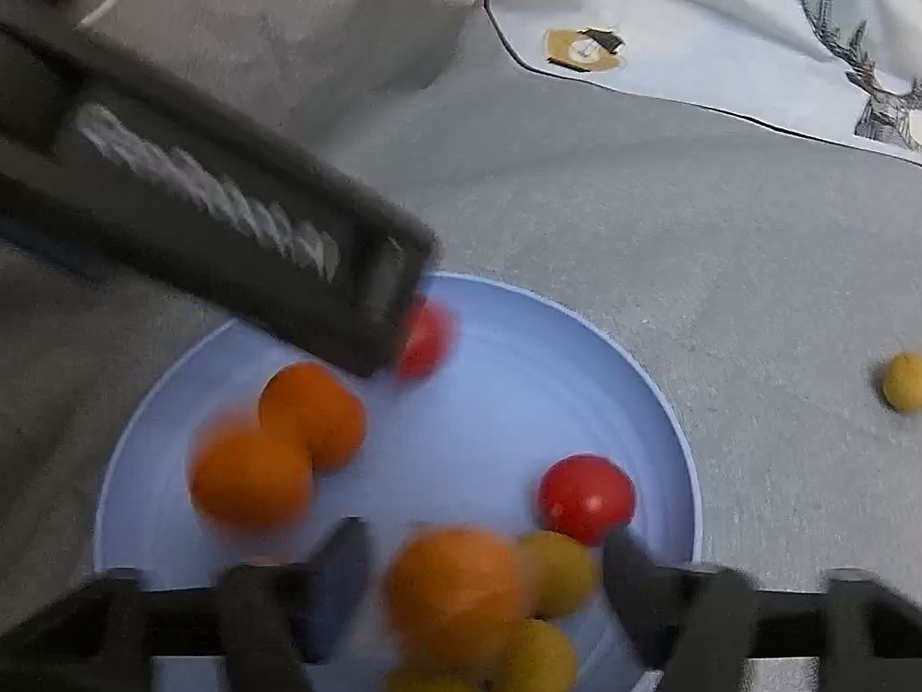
Q1. Which sideways nudge to the yellow-green fruit at (x=563, y=562) is the risky one with the orange oval fruit at (x=306, y=402) nearby, right or left from the camera's view?
A1. Left

Q2. If a reach ended at the orange oval fruit at (x=306, y=402) instead of the yellow-green fruit at (x=563, y=562), which way must the arm go to fix it, left or right?
A2. Right

